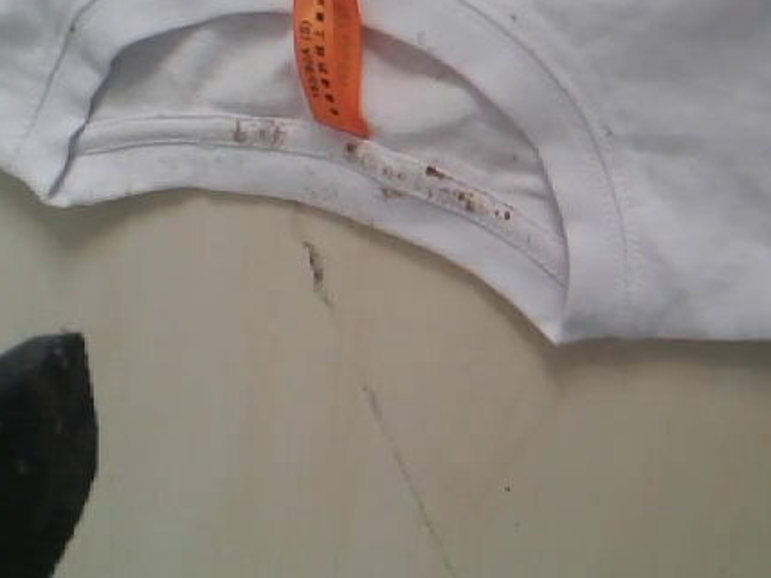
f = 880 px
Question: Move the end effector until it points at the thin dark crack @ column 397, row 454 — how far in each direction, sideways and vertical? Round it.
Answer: left: 1 cm, down: 12 cm

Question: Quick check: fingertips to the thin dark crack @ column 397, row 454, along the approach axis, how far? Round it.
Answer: around 13 cm

